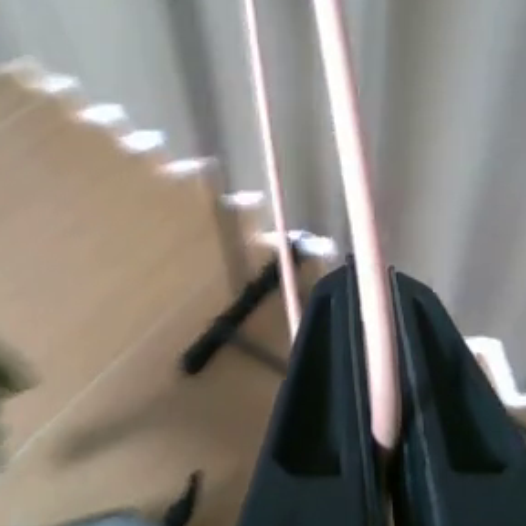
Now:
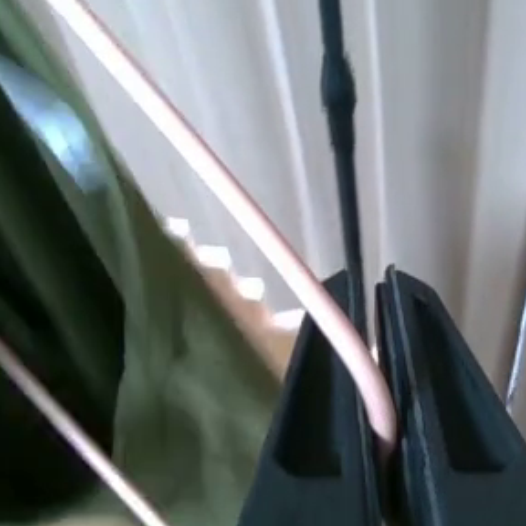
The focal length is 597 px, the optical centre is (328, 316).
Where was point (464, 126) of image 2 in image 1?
out of view
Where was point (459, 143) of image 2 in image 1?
out of view
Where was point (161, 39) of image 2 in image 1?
out of view
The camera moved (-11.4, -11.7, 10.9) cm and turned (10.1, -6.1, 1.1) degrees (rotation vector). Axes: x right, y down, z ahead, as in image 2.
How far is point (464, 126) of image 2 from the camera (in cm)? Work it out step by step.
In image 1: out of view, so can't triangulate
Estimated depth ≈ 66.3 cm
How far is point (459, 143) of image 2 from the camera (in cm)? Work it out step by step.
In image 1: out of view, so can't triangulate
Estimated depth ≈ 69.0 cm
